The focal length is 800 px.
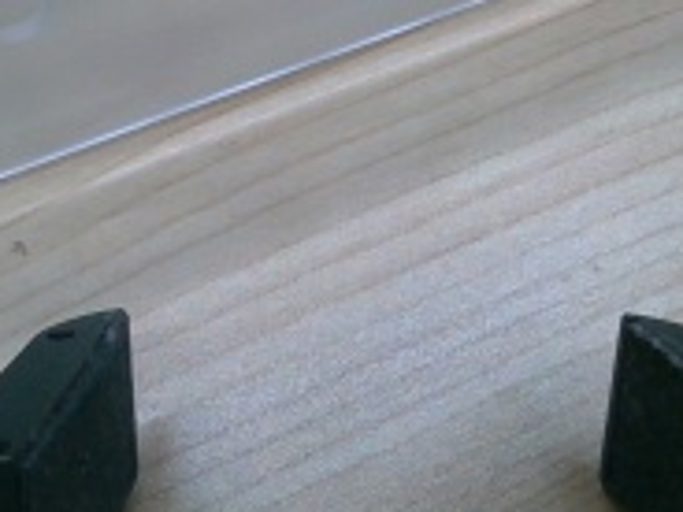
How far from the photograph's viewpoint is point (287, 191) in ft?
0.43

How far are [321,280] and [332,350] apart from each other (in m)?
0.01

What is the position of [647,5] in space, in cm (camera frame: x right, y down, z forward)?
(5.8, -4.7, 16.1)

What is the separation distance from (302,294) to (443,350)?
0.88 inches

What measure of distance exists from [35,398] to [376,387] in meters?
0.05

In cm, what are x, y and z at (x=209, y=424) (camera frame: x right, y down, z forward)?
(-1.8, 2.3, 10.7)

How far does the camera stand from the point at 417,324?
118mm

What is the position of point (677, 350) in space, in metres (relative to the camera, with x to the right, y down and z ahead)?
(0.034, 0.010, 0.082)

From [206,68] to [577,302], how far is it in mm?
70

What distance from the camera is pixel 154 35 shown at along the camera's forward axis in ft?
0.41

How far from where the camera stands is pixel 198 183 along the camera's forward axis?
0.13m

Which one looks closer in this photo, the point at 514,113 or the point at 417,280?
the point at 417,280

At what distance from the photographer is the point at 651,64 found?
0.15m

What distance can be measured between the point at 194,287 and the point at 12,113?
0.04m

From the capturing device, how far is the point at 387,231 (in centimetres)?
12.8

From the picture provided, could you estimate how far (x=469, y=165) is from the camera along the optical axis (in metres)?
0.14

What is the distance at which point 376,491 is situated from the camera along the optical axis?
104 mm

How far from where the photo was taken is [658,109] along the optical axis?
145mm

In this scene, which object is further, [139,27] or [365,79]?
[365,79]

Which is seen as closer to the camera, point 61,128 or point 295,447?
point 295,447

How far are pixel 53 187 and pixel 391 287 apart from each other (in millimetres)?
57
